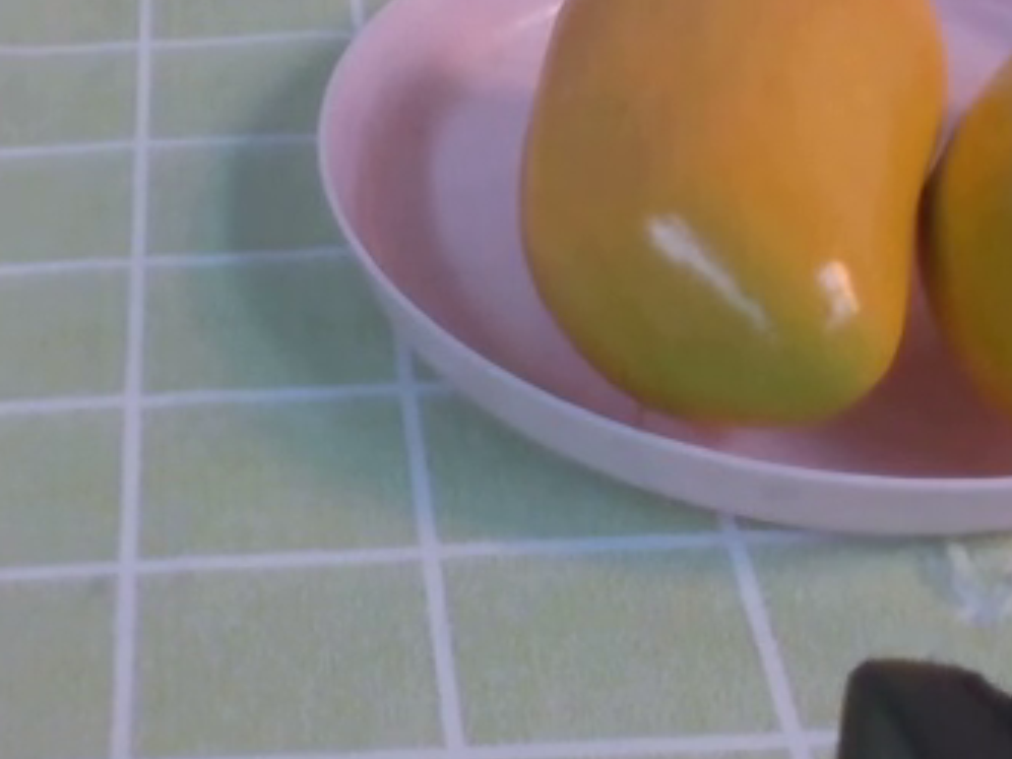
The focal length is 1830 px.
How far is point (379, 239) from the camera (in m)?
0.335
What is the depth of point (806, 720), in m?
0.262
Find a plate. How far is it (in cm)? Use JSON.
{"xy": [428, 96], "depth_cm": 37.7}
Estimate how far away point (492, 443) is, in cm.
30.7
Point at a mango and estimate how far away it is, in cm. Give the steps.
Location: (739, 92)
Endpoints: (531, 116), (918, 188)
Apparent span = √((918 − 531)² + (188 − 116)²) = 394 px
True span ≈ 6.2 cm
Distance from the camera = focal length × true span ÷ apparent span = 1830 × 6.2 ÷ 394 = 28.8 cm
